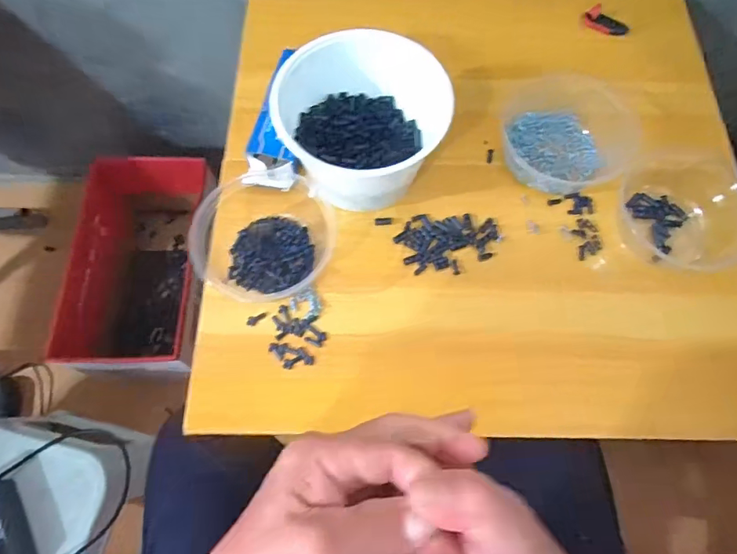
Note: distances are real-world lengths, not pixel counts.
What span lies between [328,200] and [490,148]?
21.5 cm

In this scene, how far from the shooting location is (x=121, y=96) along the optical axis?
956 mm

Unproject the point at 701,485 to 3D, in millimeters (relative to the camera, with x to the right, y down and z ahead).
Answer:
(634, 395, 936)

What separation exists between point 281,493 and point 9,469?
658mm

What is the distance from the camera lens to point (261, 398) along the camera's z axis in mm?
471

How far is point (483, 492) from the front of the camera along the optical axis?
0.711 ft

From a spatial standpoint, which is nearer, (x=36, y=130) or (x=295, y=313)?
(x=295, y=313)

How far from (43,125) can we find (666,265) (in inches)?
46.24

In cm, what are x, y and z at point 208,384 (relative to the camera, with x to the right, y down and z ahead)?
(-15.4, 10.3, 47.2)

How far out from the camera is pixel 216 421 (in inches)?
18.16

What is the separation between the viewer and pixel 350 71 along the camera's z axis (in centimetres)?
51.9

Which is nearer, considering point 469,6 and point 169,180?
point 469,6

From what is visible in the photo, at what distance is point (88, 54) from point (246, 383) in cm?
72.5

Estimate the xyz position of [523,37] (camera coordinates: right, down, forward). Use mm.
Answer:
(212, -329, 653)

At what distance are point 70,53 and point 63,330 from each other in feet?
1.591

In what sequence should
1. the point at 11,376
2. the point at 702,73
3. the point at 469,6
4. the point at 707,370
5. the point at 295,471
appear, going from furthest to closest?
1. the point at 11,376
2. the point at 469,6
3. the point at 702,73
4. the point at 707,370
5. the point at 295,471

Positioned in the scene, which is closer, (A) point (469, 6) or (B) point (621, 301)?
(B) point (621, 301)

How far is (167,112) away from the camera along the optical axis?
994 mm

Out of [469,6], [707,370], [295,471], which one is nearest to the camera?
[295,471]

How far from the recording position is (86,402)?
102.3 cm

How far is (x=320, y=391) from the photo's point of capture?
0.472 meters

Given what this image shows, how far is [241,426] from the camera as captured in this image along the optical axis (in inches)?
18.20

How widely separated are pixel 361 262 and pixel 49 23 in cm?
69.1
